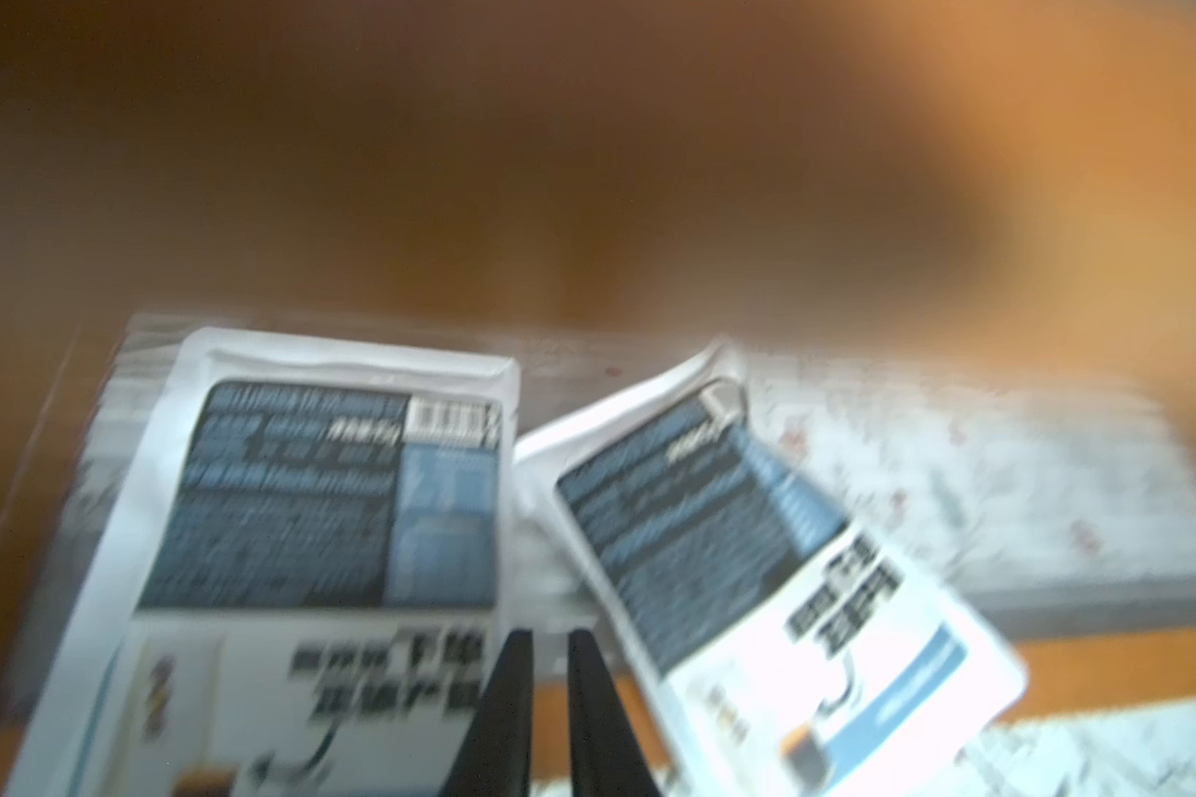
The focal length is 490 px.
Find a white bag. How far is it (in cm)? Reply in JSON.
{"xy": [819, 674], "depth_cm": 12.3}
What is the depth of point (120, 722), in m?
0.095
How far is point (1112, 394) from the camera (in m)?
0.247
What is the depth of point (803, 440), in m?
0.197
